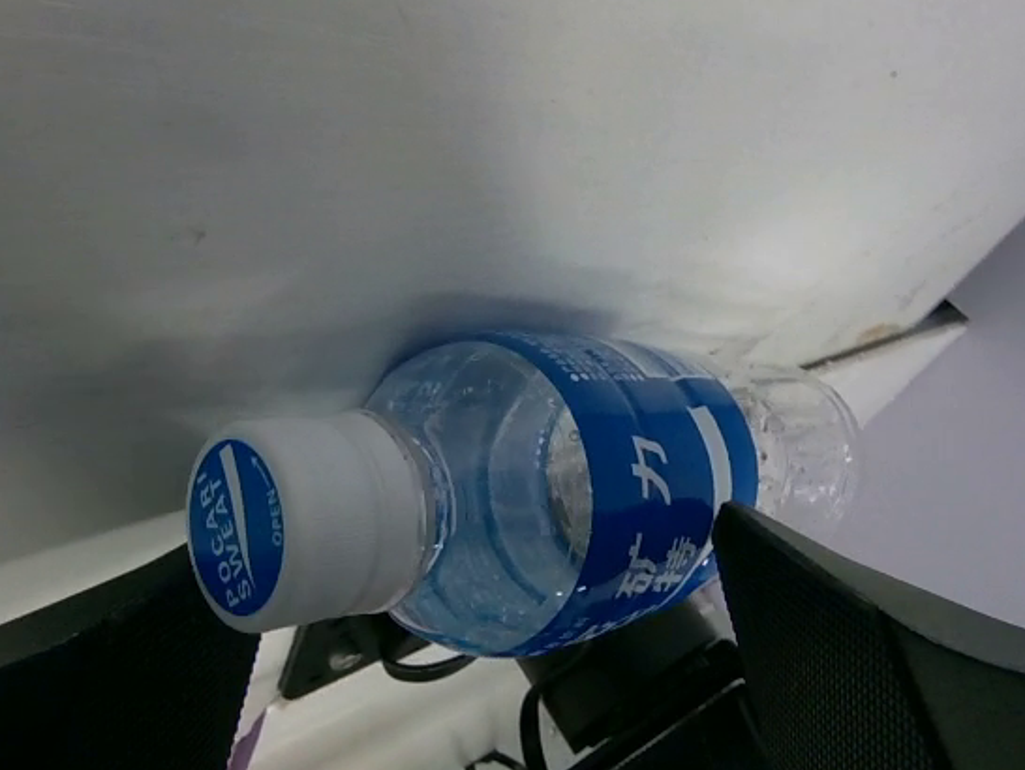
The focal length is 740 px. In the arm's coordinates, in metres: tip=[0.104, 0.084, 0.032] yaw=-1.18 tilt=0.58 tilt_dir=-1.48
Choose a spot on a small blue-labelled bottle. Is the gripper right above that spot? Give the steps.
Small blue-labelled bottle: at (620, 494)
Where the gripper would land: (422, 389)
Error right in the image ≈ 0.013 m
Error up in the image ≈ 0.025 m (measured in the arm's xy plane; from this camera angle, the point appears below the landing spot)
Image right, in the arm's axes = (cos(yaw), sin(yaw)) = (cos(-1.18), sin(-1.18)) = (0.381, -0.925)
Image up, in the arm's axes = (-sin(yaw), cos(yaw)) = (0.925, 0.381)
Move = error right * image right + error up * image up = 0.013 * (0.381, -0.925) + 0.025 * (0.925, 0.381) = (0.028, -0.002) m
New position = tip + move = (0.104, 0.084) + (0.028, -0.002) = (0.132, 0.082) m
Length of the move = sqrt(0.028^2 + (-0.002)^2) = 0.028 m
Lined up (within 0.02 m)? 0.028 >= 0.02, so no
